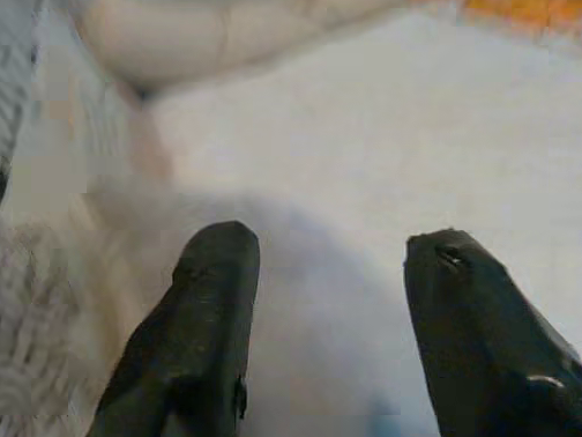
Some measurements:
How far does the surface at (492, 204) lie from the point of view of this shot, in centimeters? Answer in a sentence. Relative to the camera, the surface at (492, 204) sits at a depth of 54 cm.
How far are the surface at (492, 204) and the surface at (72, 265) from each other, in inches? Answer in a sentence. A straight line from the surface at (492, 204) to the surface at (72, 265) would be 18 in long.
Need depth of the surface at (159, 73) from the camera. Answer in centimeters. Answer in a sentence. In camera coordinates, the surface at (159, 73) has a depth of 86 cm.
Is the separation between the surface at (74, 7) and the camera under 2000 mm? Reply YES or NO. YES
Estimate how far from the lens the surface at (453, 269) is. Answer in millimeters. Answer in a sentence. From where the picture was taken, the surface at (453, 269) is about 80 mm away.
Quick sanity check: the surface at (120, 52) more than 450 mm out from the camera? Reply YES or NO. YES
